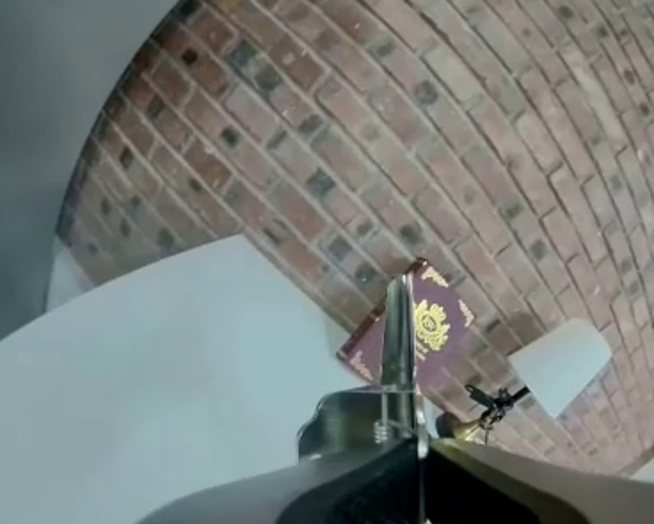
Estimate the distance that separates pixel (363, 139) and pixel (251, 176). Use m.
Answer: 0.203
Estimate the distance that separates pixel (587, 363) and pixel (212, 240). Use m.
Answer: 0.741
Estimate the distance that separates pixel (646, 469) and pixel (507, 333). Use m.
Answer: 1.184
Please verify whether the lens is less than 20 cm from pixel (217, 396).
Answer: no
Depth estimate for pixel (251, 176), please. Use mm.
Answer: 494
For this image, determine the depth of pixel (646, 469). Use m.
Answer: 0.383
